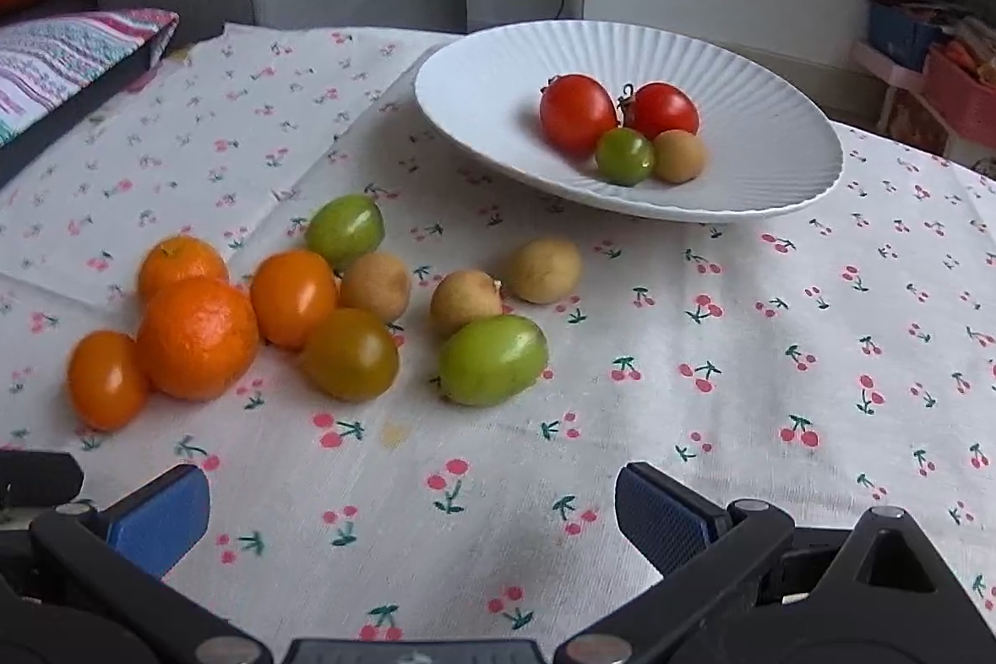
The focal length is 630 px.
> gripper aperture needed for the green tomato seen at 494,356?
[A] 112 millimeters
[B] 63 millimeters
[C] 35 millimeters
[C] 35 millimeters
> How far back from the lens is the white ribbed plate seen at 776,155?
[A] 566 millimeters
[B] 119 millimeters
[C] 259 millimeters
[C] 259 millimeters
> Which is further off, the green tomato seen at 494,356 or the glossy green oval fruit seen at 344,231?
[A] the green tomato
[B] the glossy green oval fruit
[B] the glossy green oval fruit
